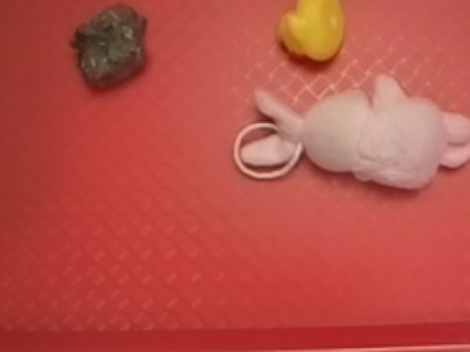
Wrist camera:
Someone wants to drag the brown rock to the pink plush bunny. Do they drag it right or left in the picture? right
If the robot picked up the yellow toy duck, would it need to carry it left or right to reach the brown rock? left
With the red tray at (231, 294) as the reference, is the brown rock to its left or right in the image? left
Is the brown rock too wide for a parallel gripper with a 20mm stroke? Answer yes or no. yes
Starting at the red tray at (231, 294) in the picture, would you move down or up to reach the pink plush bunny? up
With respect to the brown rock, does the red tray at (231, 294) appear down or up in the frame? down
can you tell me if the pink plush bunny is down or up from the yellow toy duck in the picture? down
